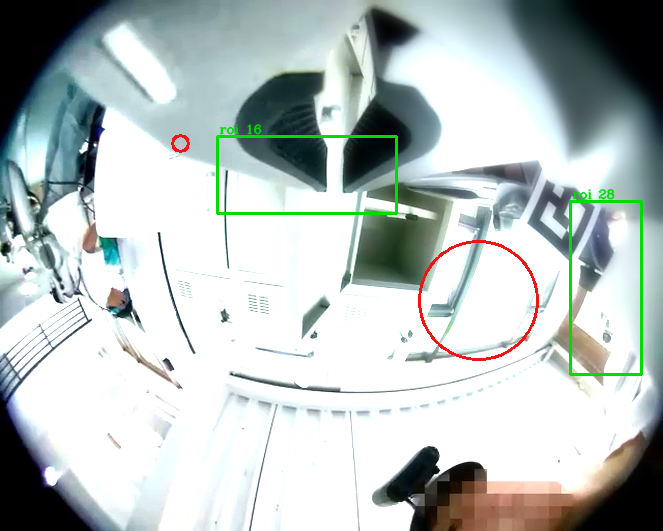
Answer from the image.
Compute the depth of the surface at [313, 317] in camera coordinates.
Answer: Approx. 249mm.
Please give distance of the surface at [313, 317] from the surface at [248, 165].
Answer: Approx. 228mm.
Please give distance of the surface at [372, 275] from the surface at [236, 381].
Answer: Approx. 1599mm.
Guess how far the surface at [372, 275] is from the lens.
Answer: Approx. 530mm.
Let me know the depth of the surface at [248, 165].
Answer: Approx. 61mm.
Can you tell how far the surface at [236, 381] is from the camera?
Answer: Approx. 1151mm.
